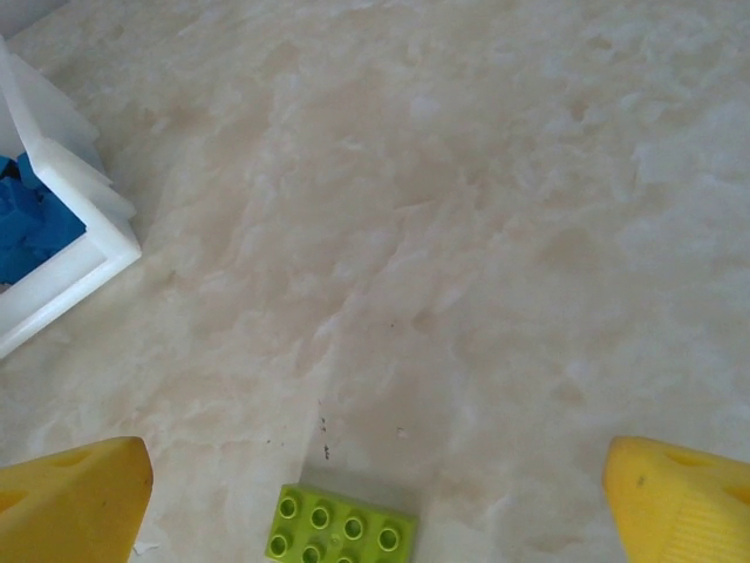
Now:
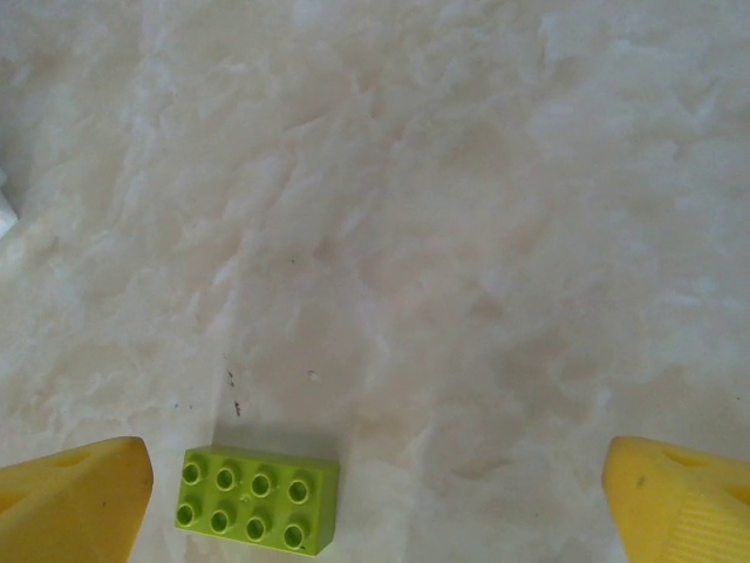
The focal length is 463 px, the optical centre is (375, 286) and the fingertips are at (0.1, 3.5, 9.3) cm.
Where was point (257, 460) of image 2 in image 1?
[348, 504]
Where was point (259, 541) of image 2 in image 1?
out of view
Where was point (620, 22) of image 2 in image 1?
[707, 159]
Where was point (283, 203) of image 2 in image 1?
[387, 272]
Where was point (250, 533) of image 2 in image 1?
out of view
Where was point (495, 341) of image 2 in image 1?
[574, 425]
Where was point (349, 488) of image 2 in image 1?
[426, 542]
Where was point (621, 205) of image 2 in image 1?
[700, 319]
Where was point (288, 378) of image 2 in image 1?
[377, 431]
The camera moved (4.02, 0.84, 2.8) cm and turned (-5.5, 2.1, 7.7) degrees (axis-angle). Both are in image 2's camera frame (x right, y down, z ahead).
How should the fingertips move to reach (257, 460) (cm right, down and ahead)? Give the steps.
In image 1: (348, 504)
Lens distortion: small
Without the rotation = (348, 504) rotated by (5.5, -2.1, -7.7) degrees = (358, 455)
Shift in x = 358 - 257 = 101 px
Pixels from centre = 358 - 375 = -17 px
Depth = (focal length * move right - pixels from centre * move ahead) / shift = (463 * 4.02 - (-17) * 2.8) / 101 = (1861.26 - (-47.6)) / 101 = 1908.86 / 101 = 18.9 cm
Right of the camera = (x - centre x) * depth / focal length = (257 - 375) * 18.9 / 463 = -4.8 cm
Down from the camera = (y - centre y) * depth / focal length = (460 - 286) * 18.9 / 463 = 7.1 cm
Offset = (right, down, depth) - fingertips = (-4.8, 7.1, 18.9) - (0.1, 3.5, 9.3) = (-4.9, 3.6, 9.6) cm
Between the fingers? no
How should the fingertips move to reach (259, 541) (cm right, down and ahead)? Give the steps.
In image 1: out of view, so can't triangulate
Estimated depth: about 17.4 cm
Right of the camera = (x - centre x) * depth / focal length = (259 - 375) * 17.4 / 463 = -4.4 cm
Down from the camera = (y - centre y) * depth / focal length = (541 - 286) * 17.4 / 463 = 9.6 cm
Offset = (right, down, depth) - fingertips = (-4.4, 9.6, 17.4) - (0.1, 3.5, 9.3) = (-4.5, 6.1, 8.1) cm
Between the fingers? no
